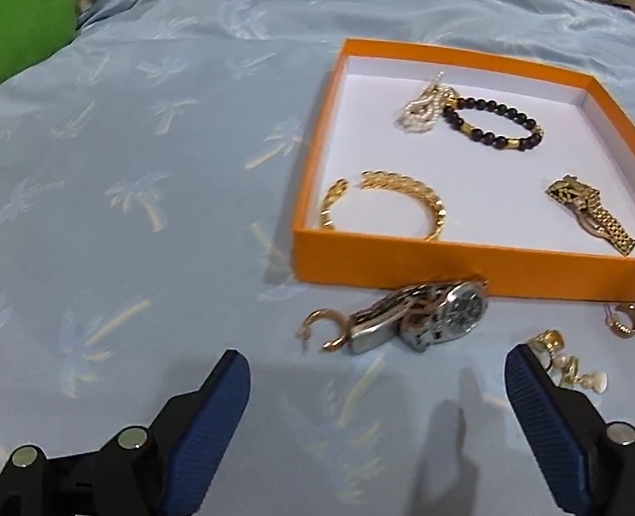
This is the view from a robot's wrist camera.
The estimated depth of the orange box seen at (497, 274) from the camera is sixteen centimetres.
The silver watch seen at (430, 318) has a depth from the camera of fifteen centimetres.
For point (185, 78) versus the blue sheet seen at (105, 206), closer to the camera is the blue sheet seen at (105, 206).
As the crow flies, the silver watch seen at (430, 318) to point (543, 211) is eleven centimetres.
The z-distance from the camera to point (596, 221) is nineteen centimetres.
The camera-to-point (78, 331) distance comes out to sixteen centimetres.
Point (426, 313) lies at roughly fifteen centimetres from the camera.
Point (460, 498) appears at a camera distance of eleven centimetres.
